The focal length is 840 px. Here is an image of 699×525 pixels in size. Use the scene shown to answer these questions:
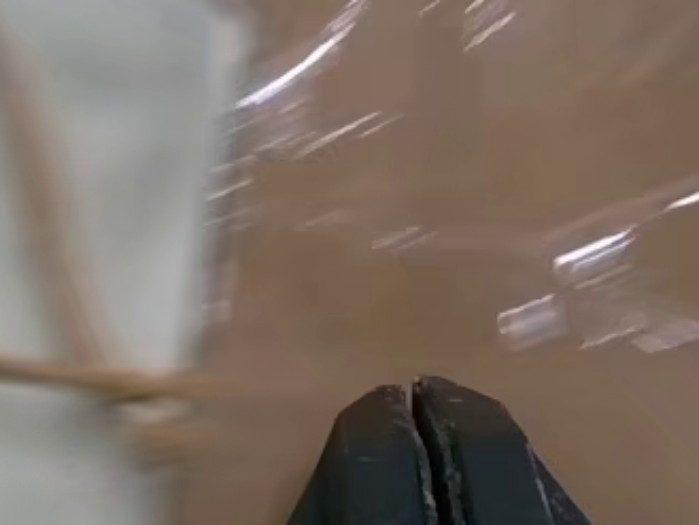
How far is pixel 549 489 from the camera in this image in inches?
2.78

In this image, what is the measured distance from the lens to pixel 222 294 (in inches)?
4.15

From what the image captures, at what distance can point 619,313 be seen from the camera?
11.3 cm

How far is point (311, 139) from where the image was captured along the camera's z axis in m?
0.121

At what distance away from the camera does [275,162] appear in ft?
0.388

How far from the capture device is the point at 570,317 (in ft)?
0.365

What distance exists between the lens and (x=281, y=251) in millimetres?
109

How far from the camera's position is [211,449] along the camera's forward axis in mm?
93
